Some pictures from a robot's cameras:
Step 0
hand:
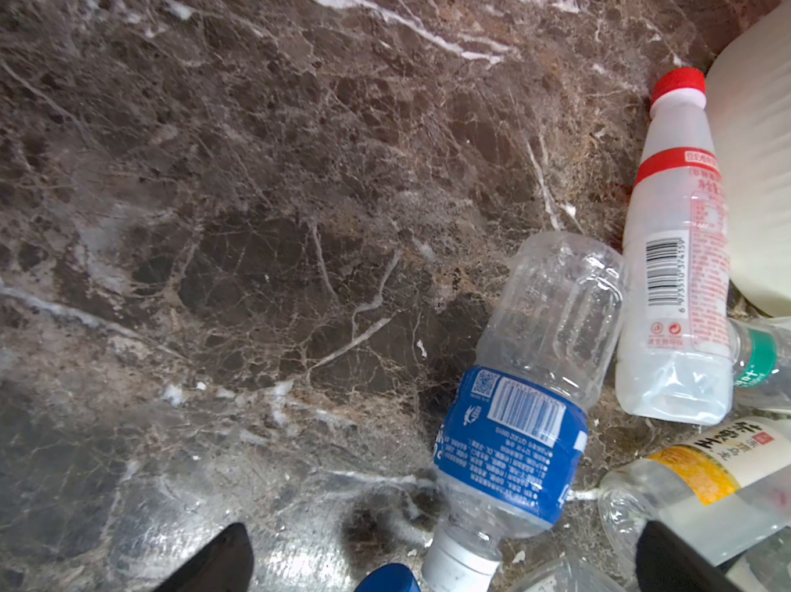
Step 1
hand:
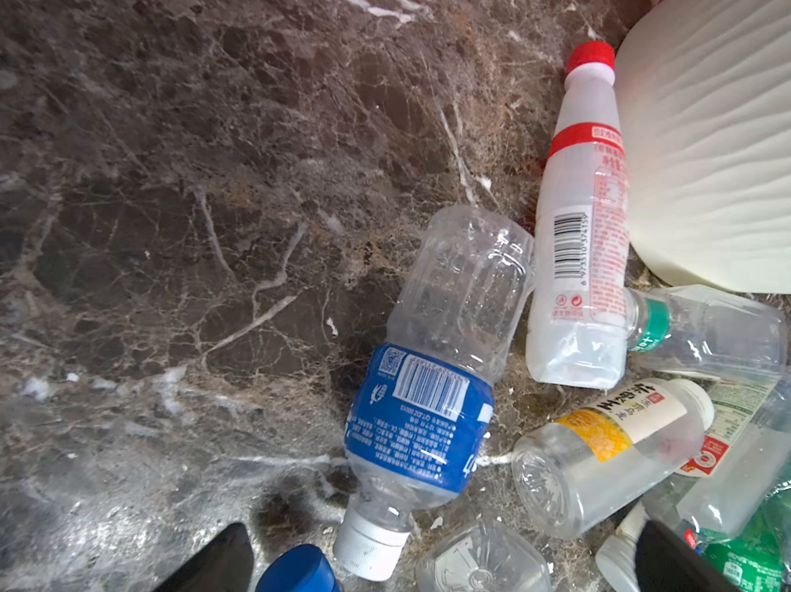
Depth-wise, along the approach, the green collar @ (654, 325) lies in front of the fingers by 16.4 centimeters.
